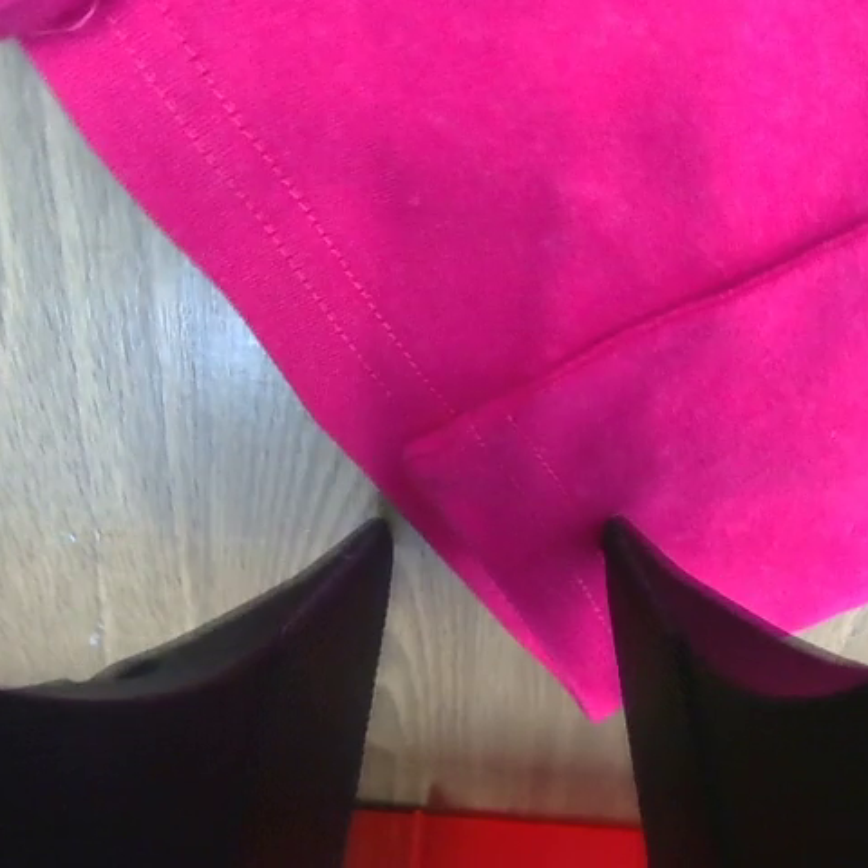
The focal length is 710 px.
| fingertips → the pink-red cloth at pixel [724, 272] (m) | 0.069 |
